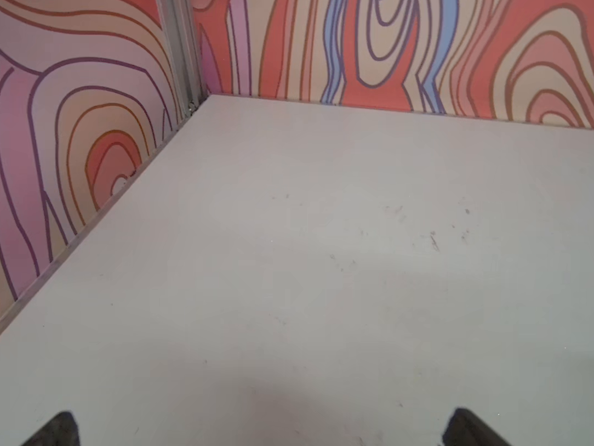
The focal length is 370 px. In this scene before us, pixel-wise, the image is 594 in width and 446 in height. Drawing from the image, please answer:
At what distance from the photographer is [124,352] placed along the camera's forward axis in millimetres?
252

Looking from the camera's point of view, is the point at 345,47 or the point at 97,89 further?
the point at 345,47

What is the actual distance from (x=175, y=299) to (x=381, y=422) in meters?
0.167

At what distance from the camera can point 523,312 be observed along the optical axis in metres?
0.275

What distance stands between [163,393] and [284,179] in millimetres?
227

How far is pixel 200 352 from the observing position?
0.252 meters

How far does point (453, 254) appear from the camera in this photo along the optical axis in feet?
1.032

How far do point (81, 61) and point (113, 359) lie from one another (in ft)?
0.985

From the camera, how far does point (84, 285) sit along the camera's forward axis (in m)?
0.293

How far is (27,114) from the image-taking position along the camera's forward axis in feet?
1.058

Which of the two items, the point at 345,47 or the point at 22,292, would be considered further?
the point at 345,47

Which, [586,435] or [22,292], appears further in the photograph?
[22,292]

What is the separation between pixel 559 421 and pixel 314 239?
0.630ft

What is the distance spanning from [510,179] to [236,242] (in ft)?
0.893

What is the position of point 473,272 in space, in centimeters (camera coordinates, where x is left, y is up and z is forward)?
(-13.5, -3.6, 30.1)

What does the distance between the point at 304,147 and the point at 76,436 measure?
1.212 ft

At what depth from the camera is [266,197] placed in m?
0.368

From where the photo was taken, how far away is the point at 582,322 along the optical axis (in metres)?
0.270

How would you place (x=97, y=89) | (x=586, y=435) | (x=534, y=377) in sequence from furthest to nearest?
(x=97, y=89), (x=534, y=377), (x=586, y=435)

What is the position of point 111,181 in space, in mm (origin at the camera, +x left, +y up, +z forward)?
(236, 49, 443)

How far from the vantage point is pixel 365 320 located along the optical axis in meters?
0.271

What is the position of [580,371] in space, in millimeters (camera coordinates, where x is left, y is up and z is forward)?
(-173, -86, 246)

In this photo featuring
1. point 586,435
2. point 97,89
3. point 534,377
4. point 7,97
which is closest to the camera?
point 586,435
